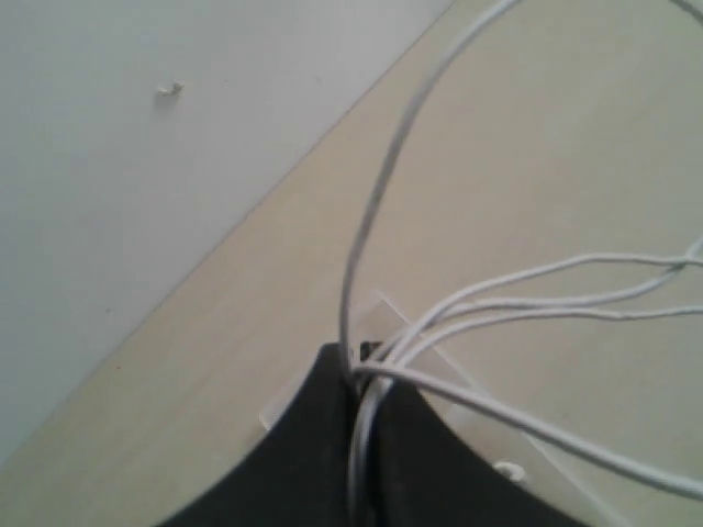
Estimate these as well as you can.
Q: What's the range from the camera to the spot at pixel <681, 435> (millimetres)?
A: About 239 mm
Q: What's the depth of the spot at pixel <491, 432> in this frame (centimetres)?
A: About 27.6 cm
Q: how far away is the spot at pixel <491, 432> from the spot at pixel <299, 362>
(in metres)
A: About 0.134 m
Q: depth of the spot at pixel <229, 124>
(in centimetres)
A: About 40.9 cm
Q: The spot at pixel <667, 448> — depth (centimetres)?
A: About 23.9 cm
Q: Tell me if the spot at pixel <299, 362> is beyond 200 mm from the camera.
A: Yes
